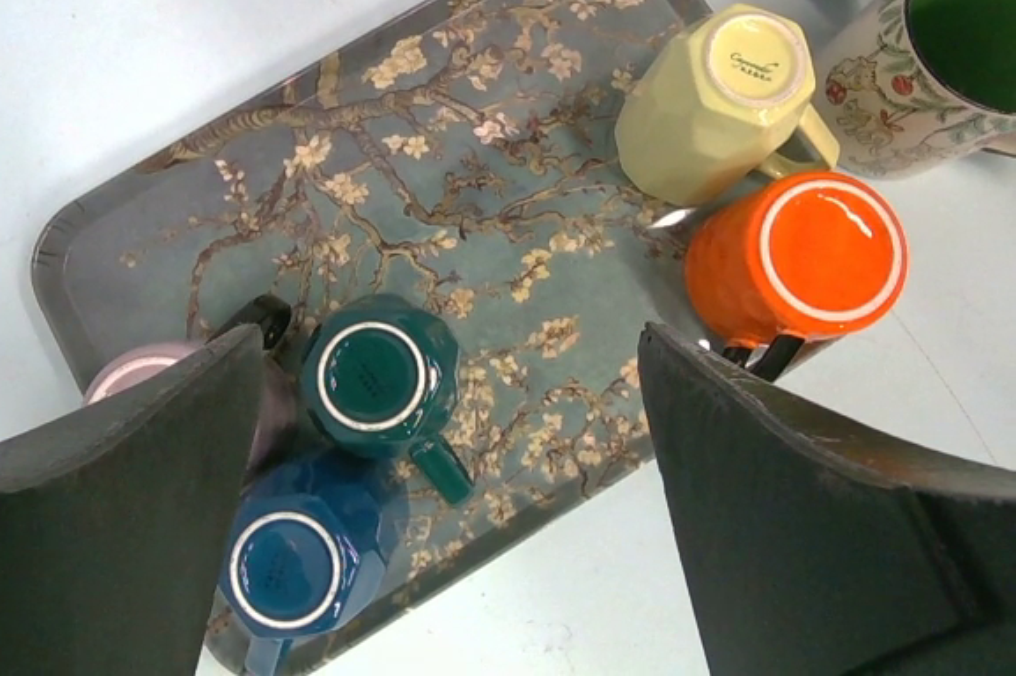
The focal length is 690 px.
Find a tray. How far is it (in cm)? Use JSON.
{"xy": [435, 166], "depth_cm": 42.9}
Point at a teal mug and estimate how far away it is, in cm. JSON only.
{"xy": [379, 393], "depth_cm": 29.8}
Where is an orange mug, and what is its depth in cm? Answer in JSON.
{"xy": [798, 263], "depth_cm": 33.3}
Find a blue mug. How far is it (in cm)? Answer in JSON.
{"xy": [314, 539], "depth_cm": 28.7}
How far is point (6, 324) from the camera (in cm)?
42.3
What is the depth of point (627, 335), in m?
0.410
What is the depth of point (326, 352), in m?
0.299
